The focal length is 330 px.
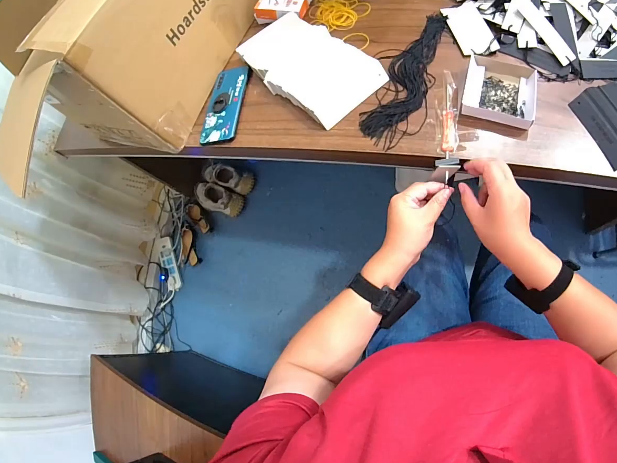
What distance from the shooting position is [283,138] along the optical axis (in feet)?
1.578

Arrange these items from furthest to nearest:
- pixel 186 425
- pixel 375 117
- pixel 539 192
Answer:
1. pixel 539 192
2. pixel 186 425
3. pixel 375 117

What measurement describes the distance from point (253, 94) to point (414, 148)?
0.971 ft

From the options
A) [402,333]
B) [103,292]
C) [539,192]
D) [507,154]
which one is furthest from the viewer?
[103,292]

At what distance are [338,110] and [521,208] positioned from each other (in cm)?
28.9

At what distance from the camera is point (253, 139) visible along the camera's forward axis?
1.646 ft

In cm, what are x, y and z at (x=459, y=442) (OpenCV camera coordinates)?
(9.5, 15.1, 17.3)

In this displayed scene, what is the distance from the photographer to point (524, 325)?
44.4 cm

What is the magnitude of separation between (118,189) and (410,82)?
46.95 inches

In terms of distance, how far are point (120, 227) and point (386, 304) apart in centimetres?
111.3

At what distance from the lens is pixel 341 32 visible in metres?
0.502

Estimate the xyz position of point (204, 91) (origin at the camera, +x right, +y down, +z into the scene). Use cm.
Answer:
(-20.6, -25.4, 55.0)

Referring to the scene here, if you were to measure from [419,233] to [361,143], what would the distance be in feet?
0.489

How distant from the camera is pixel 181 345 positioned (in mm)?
1292

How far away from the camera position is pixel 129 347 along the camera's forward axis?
1227 mm

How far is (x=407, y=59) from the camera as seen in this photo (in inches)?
17.23

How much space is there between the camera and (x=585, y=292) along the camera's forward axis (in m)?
0.271

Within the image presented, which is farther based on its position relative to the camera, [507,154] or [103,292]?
[103,292]

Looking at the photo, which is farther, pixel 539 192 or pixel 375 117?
pixel 539 192

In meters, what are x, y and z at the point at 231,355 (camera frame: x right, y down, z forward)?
(-0.332, 0.506, 1.242)

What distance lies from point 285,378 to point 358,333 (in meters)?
0.109

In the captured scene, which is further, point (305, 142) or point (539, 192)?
point (539, 192)

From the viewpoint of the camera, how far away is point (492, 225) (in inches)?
13.05
